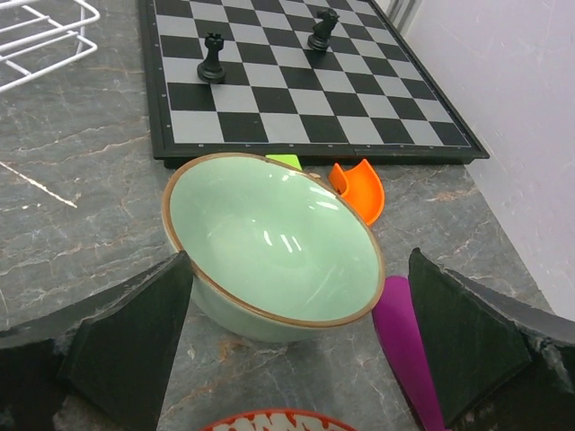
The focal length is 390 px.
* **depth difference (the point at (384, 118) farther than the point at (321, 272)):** 16.3 cm
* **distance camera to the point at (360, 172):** 31.7 cm
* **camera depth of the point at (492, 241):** 33.4 cm
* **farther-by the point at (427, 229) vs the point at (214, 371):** 10.8 cm
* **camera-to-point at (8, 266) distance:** 22.0 cm
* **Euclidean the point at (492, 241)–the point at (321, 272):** 20.9 cm
